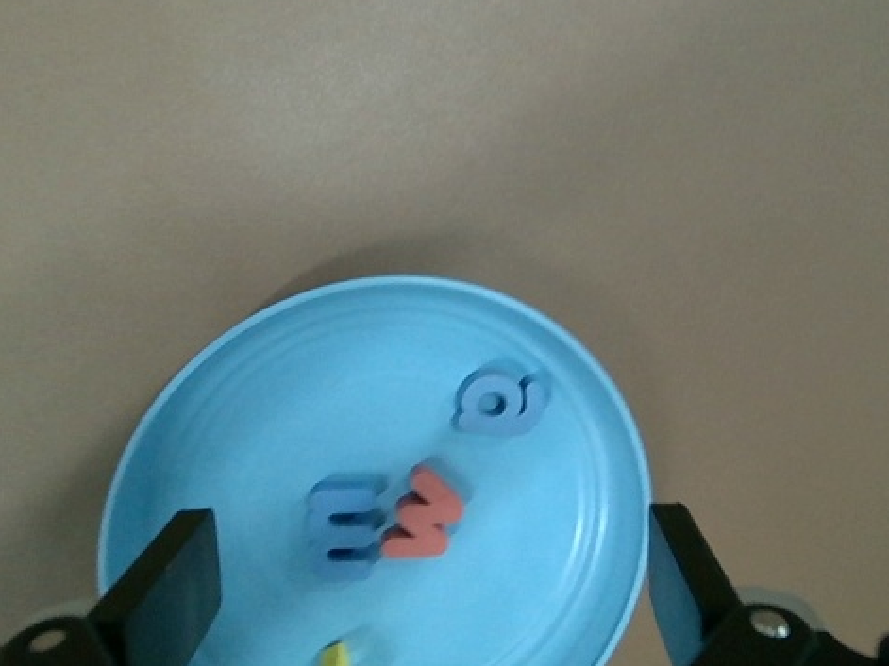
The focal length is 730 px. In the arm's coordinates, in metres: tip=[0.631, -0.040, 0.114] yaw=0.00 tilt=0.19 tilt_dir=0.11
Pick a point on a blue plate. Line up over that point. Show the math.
Blue plate: at (335, 383)
Where the gripper would land: (392, 379)
Gap right in the image ~ -0.022 m
Gap up in the image ~ -0.001 m
Image right, in the arm's axes = (cos(yaw), sin(yaw)) = (cos(0.00), sin(0.00)) = (1.000, 0.000)
Image up, in the arm's axes = (-sin(yaw), cos(yaw)) = (0.000, 1.000)
Move = gap right * image right + gap up * image up = -0.022 * (1.000, 0.000) + (-0.001) * (0.000, 1.000) = (-0.022, -0.001) m
Target = tip + move = (0.631, -0.040) + (-0.022, -0.001) = (0.609, -0.041) m
Length of the move = sqrt((-0.022)**2 + (-0.001)**2) = 0.022 m
Lined up before the move (within 0.02 m)? 0.022 >= 0.02, so no
